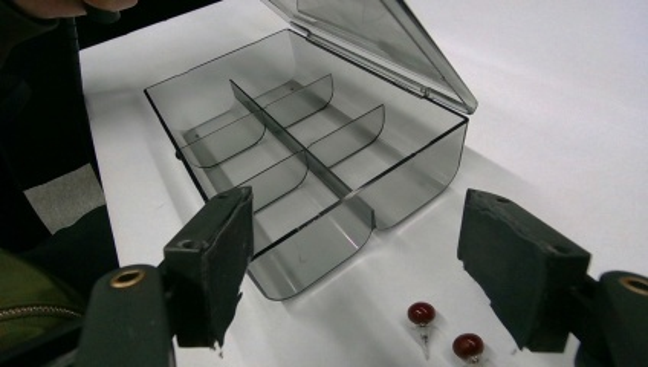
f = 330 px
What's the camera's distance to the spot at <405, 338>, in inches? 5.4 in
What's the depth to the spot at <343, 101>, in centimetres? 25.1 cm
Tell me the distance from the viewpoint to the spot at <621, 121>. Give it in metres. 0.201 m
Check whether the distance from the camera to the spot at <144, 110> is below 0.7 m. yes
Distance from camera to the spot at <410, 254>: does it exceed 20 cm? no
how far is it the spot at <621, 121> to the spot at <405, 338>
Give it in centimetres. 19.0 cm
